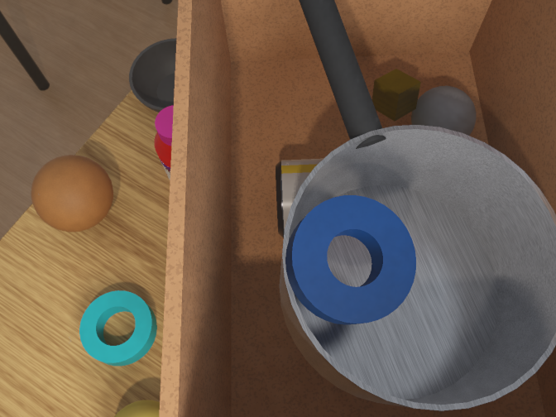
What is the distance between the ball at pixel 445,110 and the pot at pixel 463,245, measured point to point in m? About 0.126 meters.
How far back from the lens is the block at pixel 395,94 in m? That's 0.472 meters.
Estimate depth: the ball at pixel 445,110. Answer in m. The depth is 0.481 meters.
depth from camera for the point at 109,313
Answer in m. 0.469 meters.
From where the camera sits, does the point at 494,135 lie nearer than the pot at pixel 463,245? No
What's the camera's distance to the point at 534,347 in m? Maybe 0.328 meters.
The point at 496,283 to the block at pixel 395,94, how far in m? The distance is about 0.174 meters.
